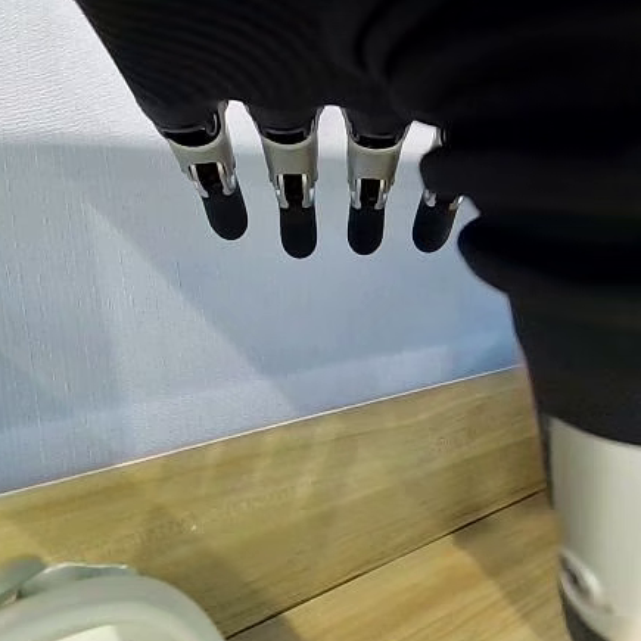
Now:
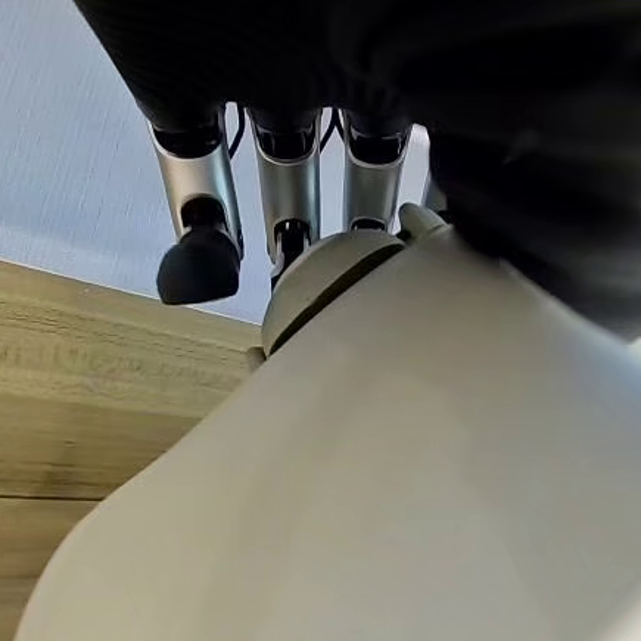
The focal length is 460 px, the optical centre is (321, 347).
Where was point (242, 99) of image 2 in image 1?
on the gripper
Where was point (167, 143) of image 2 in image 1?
on the gripper
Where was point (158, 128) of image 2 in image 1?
on the gripper
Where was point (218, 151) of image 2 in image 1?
on the gripper
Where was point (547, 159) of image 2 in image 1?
on the gripper
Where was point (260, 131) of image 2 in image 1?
on the gripper
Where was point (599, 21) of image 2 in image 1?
on the gripper
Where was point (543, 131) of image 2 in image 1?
on the gripper
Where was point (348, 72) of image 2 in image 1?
on the gripper
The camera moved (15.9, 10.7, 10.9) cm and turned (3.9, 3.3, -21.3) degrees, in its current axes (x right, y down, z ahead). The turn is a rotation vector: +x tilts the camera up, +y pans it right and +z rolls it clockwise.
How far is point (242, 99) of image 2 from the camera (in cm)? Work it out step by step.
Match in image 1: it moves with the camera, so can't triangulate
Estimated depth ≈ 7.7 cm
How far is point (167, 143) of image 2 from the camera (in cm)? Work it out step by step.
Match in image 1: it moves with the camera, so can't triangulate
Estimated depth ≈ 11.4 cm
